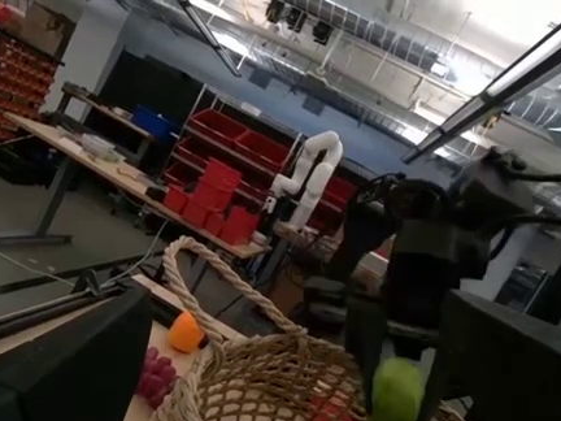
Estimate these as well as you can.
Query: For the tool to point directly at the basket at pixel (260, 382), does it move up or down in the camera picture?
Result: down
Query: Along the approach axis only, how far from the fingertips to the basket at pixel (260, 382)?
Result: 26.7 centimetres
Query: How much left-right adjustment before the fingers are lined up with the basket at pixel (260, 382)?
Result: left: 1.7 centimetres
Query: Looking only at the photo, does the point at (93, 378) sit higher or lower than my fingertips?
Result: lower
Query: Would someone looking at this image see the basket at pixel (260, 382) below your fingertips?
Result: yes
